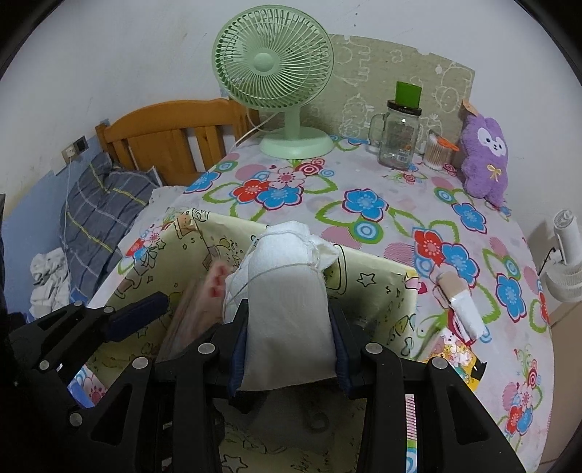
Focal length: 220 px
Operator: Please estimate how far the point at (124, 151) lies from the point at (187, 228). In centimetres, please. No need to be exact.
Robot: 105 centimetres.
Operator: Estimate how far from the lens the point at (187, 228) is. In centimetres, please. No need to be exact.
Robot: 18 centimetres.
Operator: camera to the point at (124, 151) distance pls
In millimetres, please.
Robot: 797 millimetres.
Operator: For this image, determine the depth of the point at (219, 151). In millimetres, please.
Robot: 669 millimetres.
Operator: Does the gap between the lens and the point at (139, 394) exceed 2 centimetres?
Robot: Yes.
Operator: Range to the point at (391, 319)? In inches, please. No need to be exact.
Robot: 5 inches.
